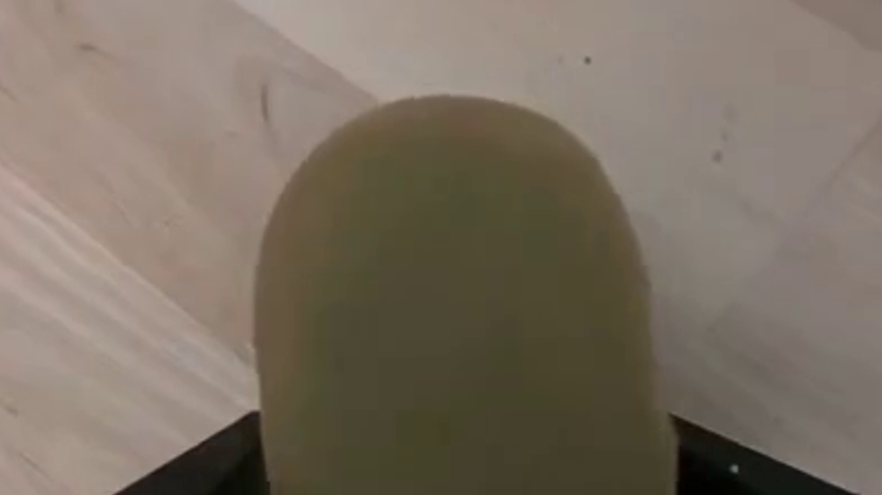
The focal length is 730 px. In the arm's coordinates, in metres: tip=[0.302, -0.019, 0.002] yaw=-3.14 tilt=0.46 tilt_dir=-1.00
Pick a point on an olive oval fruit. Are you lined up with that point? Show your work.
Olive oval fruit: pixel (460, 392)
Where the gripper would land: (452, 441)
Error right in the image ≈ 0.005 m
Error up in the image ≈ 0.010 m
Image right, in the arm's axes = (cos(yaw), sin(yaw)) = (cos(-3.14), sin(-3.14)) = (-1.000, -0.002)
Image up, in the arm's axes = (-sin(yaw), cos(yaw)) = (0.002, -1.000)
Move = error right · image right + error up · image up = 0.005 · (-1.000, -0.002) + 0.010 · (0.002, -1.000) = (-0.005, -0.010) m
Target = tip + move = (0.302, -0.019) + (-0.005, -0.010) = (0.297, -0.029) m
Length of the move = √((-0.005)² + (-0.010)²) = 0.011 m
Lined up (within 0.02 m)? 0.011 < 0.02, so yes
